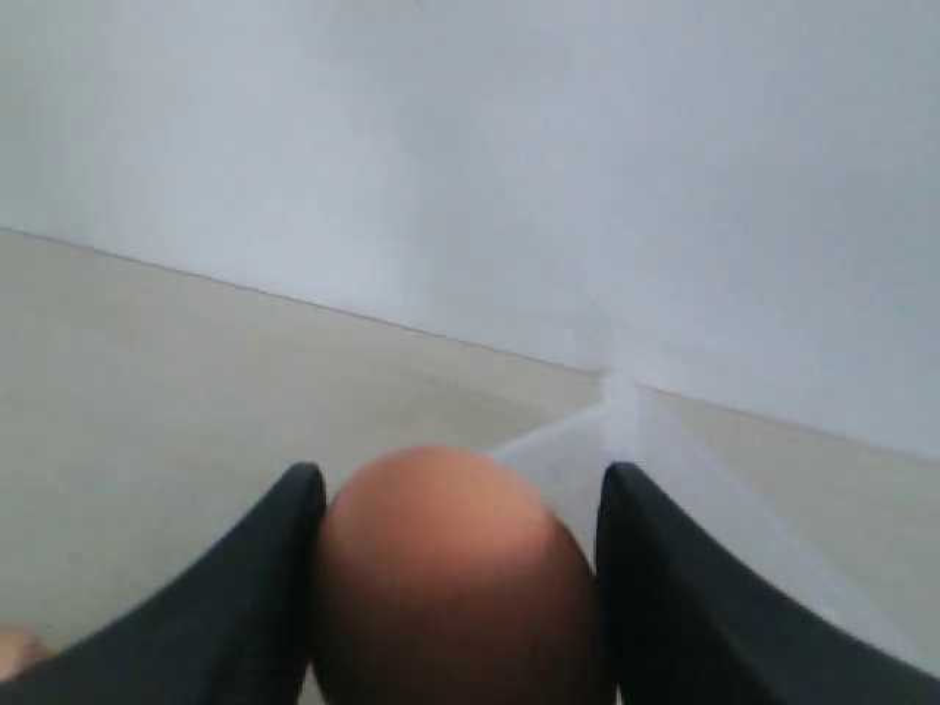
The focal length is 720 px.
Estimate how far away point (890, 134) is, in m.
0.39
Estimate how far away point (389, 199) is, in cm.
55.3
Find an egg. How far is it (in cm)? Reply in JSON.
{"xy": [456, 595], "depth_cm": 9.3}
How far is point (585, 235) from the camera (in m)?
0.50
